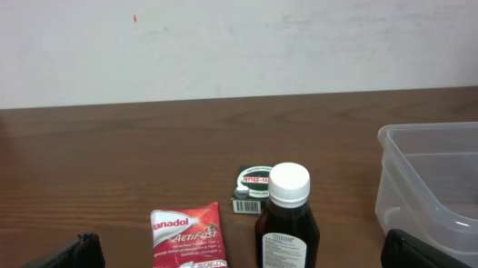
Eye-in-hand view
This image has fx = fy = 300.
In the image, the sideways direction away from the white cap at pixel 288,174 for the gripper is left.
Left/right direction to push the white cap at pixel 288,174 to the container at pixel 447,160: right.
